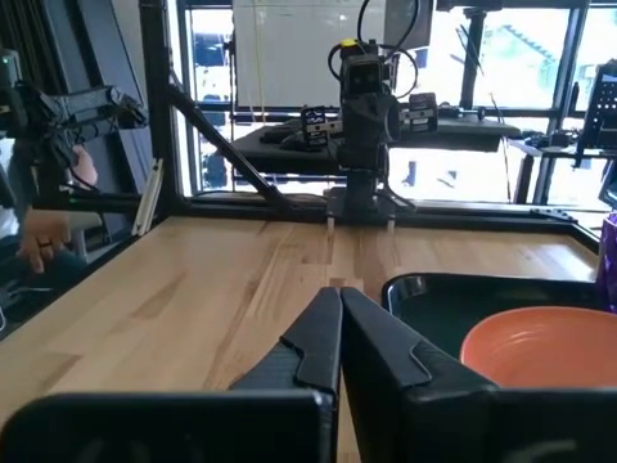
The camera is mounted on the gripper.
Prompt: Which is at less depth: the spot at (x=552, y=127) or the spot at (x=373, y=434)?
Response: the spot at (x=373, y=434)

Prompt: Distance from camera: which is greater, the spot at (x=271, y=257) or the spot at (x=271, y=302)?
Response: the spot at (x=271, y=257)

Prompt: How far is the spot at (x=404, y=333) from where the picture was taken? Measure in centimeters.
Response: around 7.7 cm

Prompt: Depth of the spot at (x=598, y=41) from the viewer? Measure in centimeters.
Response: around 328.9 cm

Prompt: Need depth of the spot at (x=300, y=296) from the camera. Measure in centimeters.
Response: around 51.0 cm

Prompt: I'm wondering how far the spot at (x=271, y=302) is from the spot at (x=300, y=296). Measure in centimeters.
Response: around 3.8 cm

